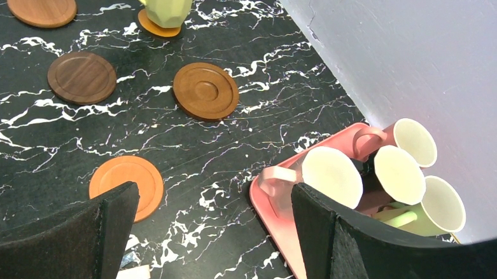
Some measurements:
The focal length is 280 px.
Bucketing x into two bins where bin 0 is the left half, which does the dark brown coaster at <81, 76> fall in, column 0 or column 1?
Column 0
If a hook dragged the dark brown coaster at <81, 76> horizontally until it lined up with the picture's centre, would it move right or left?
Right
